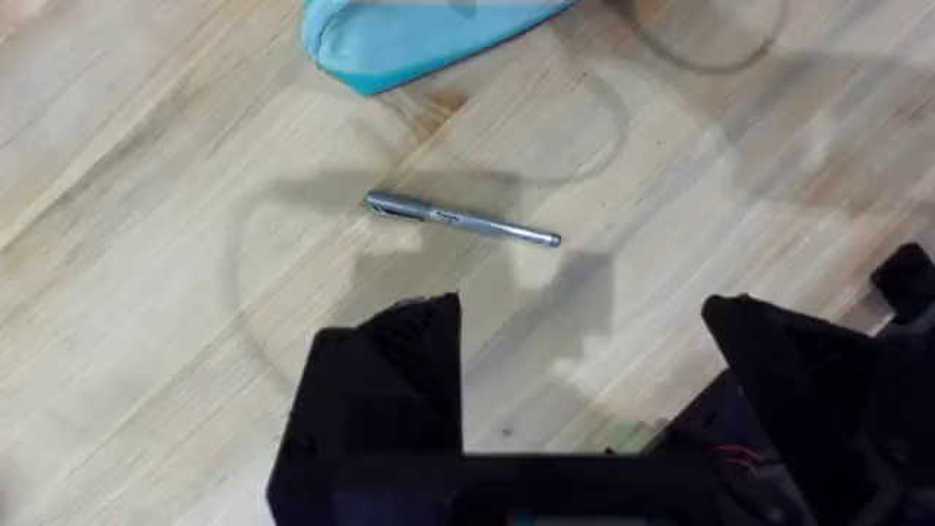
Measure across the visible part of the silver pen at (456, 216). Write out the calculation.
Real size: about 14.3 cm
Opposite edges: (364, 199), (561, 237)
Size in the image = sqrt((561 - 364)^2 + (237 - 199)^2) = 201 px
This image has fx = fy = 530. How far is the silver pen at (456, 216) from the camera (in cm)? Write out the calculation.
Distance from the camera = focal length * real size / size in the image = 530 * 14.3 / 201 = 37.7 cm
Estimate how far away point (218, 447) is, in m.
0.380
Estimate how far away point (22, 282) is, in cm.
35.6
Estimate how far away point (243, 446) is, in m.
0.382
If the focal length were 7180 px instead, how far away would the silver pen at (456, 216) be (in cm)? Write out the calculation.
Distance from the camera = focal length * real size / size in the image = 7180 * 14.3 / 201 = 510.8 cm
